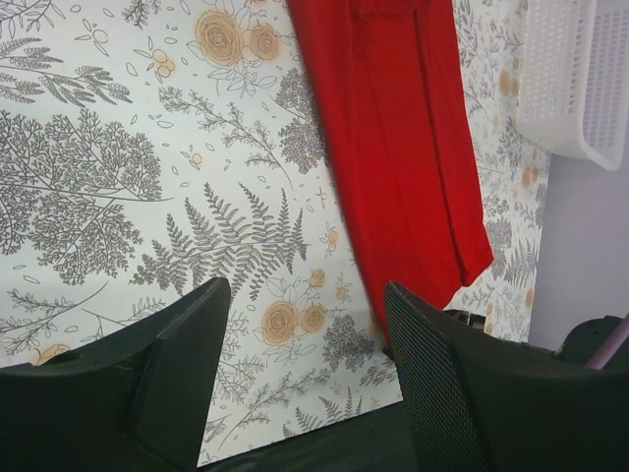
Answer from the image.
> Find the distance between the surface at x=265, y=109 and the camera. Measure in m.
Roughly 0.319 meters from the viewpoint.
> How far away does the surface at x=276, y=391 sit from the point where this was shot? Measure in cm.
35.4 centimeters.
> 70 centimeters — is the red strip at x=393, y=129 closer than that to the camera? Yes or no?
Yes.
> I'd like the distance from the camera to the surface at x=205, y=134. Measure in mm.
It's 287 millimeters away.
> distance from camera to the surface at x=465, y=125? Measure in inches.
20.3 inches from the camera.
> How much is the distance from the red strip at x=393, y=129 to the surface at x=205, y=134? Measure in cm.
The distance is about 22.3 centimeters.
